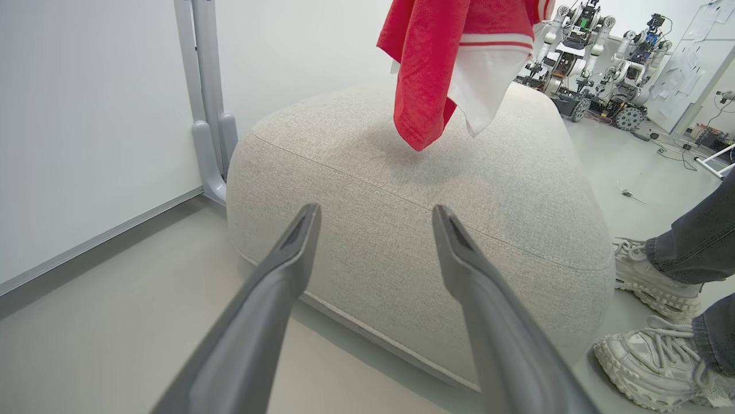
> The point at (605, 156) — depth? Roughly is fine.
176 centimetres from the camera.
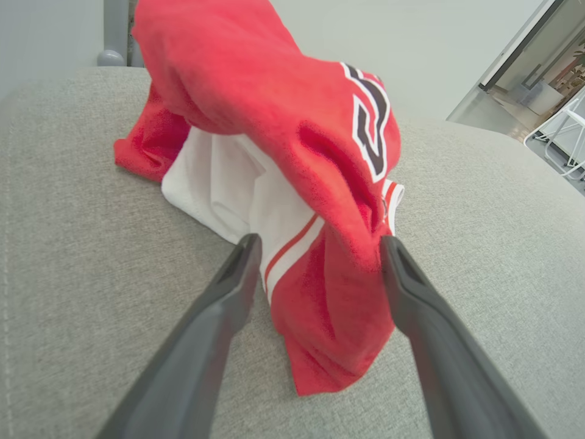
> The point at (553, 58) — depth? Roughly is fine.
336 centimetres from the camera.
